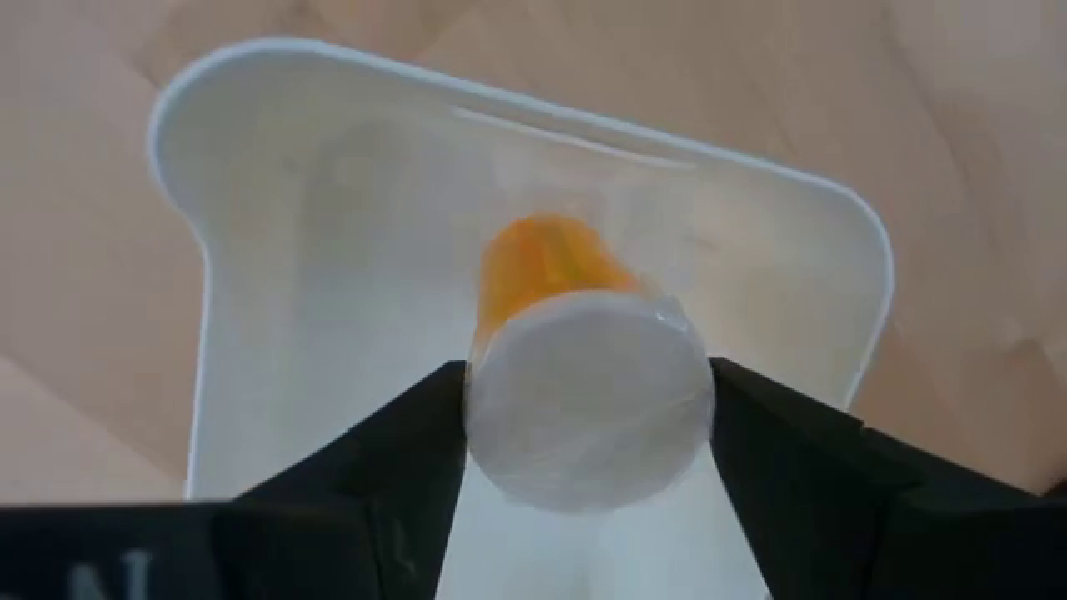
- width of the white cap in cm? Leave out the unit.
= 4.3
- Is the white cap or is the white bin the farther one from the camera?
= white bin
